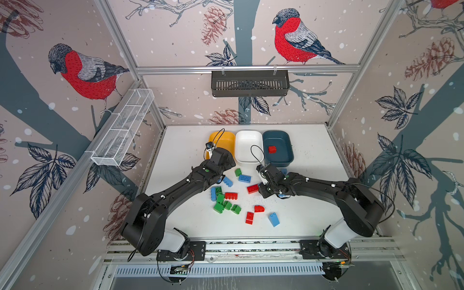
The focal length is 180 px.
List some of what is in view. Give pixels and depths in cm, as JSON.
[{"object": "small green lego brick", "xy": [238, 171], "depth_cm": 97.3}, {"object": "red square lego brick", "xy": [272, 149], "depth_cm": 106.3}, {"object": "red lego brick studs", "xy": [228, 195], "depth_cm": 87.8}, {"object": "red lego brick", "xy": [249, 219], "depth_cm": 82.2}, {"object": "white wire mesh basket", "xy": [119, 138], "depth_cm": 75.3}, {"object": "green lego brick", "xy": [227, 205], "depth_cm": 85.2}]
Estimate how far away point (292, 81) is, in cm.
103.2
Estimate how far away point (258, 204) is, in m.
0.865
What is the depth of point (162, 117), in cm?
122.6
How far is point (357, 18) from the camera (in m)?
0.790
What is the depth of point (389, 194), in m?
0.776
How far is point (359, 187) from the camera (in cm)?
47.9
